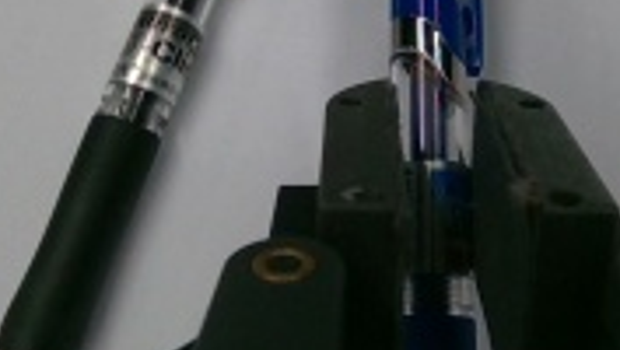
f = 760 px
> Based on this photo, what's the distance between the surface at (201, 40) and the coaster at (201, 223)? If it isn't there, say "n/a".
n/a
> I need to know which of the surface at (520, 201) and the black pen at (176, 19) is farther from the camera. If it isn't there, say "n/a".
The black pen at (176, 19).
